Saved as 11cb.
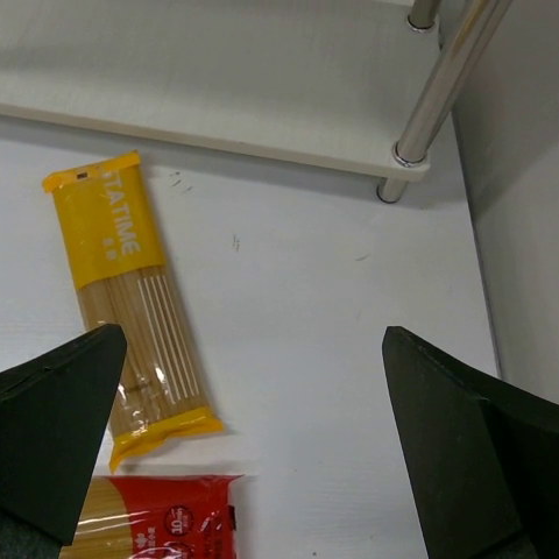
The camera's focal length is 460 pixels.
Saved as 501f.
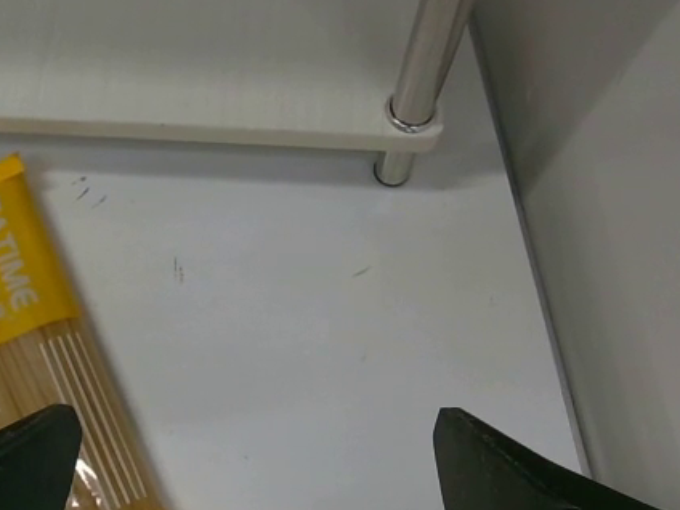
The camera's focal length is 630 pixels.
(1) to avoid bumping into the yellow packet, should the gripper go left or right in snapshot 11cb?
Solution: right
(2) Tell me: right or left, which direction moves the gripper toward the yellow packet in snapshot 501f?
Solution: left
